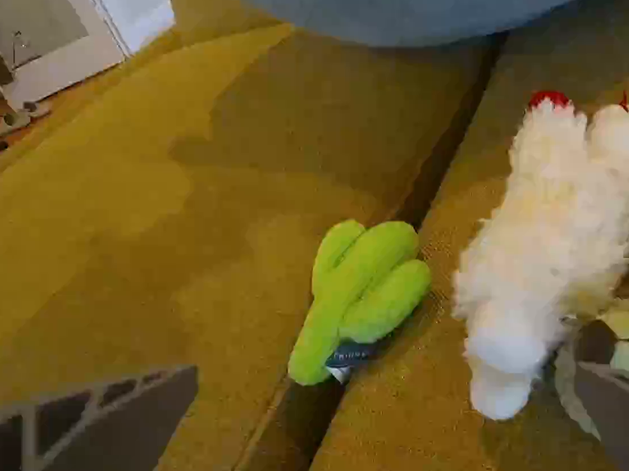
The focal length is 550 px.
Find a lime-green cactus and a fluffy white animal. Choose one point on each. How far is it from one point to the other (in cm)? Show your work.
Lime-green cactus: at (372, 280), depth ≈ 30.1 cm
Fluffy white animal: at (595, 189), depth ≈ 22.7 cm
Gap in the image plane ≈ 10.5 cm
Depth gap = 30.1 - 22.7 = 7.4 cm
Straight-line distance = √(gap in the image plane² + depth gap²) = √(10.5² + 7.4²) = 12.8 cm
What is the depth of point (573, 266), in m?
0.204
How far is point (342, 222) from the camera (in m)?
0.357
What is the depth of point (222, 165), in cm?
44.5
